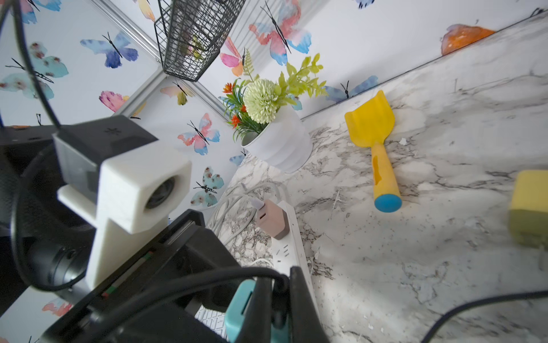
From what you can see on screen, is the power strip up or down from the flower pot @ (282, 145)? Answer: Down
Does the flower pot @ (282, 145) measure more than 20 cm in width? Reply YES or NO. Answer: NO
